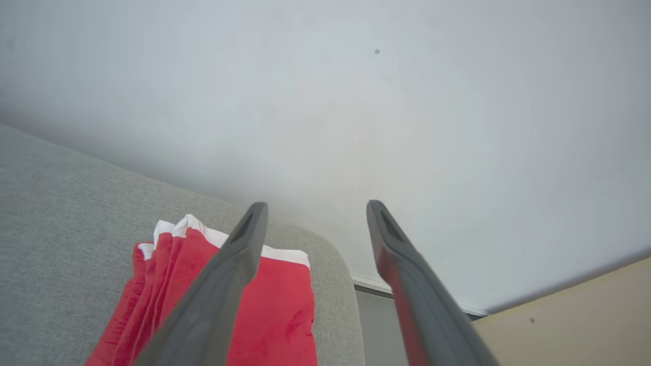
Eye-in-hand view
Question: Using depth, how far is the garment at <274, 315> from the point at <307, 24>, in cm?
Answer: 29.7

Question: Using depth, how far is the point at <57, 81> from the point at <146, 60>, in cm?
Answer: 12.9

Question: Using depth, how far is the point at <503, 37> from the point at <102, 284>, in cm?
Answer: 47.4

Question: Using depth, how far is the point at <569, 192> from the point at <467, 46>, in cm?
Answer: 38.1

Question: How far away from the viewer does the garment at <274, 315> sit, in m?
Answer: 0.201

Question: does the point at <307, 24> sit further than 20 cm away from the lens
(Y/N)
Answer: Y

